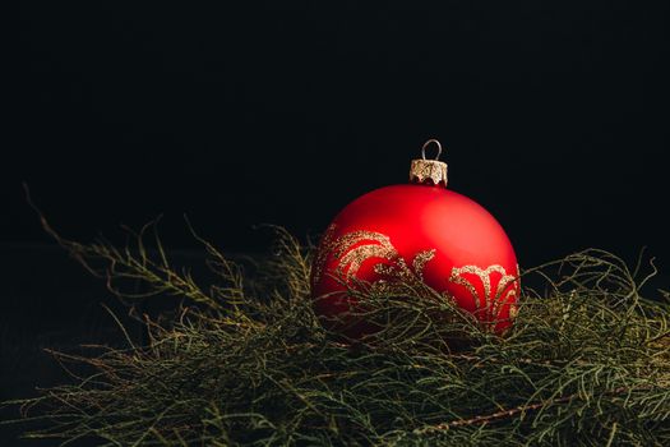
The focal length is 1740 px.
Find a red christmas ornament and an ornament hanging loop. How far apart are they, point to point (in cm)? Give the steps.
Red christmas ornament: at (419, 249), depth ~ 60.7 cm
Ornament hanging loop: at (429, 167), depth ~ 64.6 cm
Difference across the image ~ 3.0 cm
Depth difference = 64.6 - 60.7 = 3.9 cm
Straight-line distance = sqrt(difference across the image**2 + depth difference**2) = sqrt(3.0**2 + 3.9**2) = 4.9 cm
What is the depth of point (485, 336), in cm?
58.3
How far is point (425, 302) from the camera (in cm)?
59.5
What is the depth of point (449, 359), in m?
0.59
